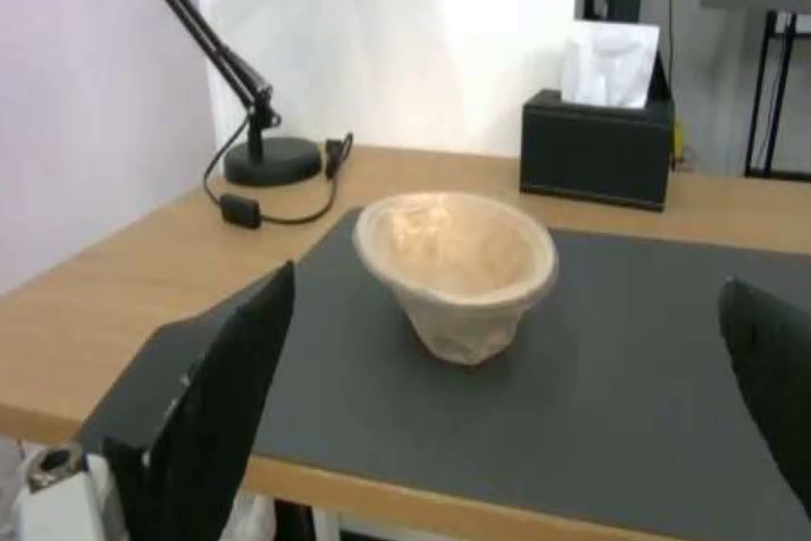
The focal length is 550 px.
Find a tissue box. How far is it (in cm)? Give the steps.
Pixel: (583, 152)
Edge pixels: (522, 145), (670, 154)
Apparent span = sqrt((670 - 522)^2 + (154 - 145)^2) = 148 px
True span ≈ 19.3 cm
Distance = focal length * true span / apparent span = 550 * 19.3 / 148 = 71.7 cm
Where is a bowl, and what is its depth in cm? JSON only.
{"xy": [465, 260], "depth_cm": 52.5}
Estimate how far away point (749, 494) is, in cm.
34.7
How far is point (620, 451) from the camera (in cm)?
37.7
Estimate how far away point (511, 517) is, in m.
0.342
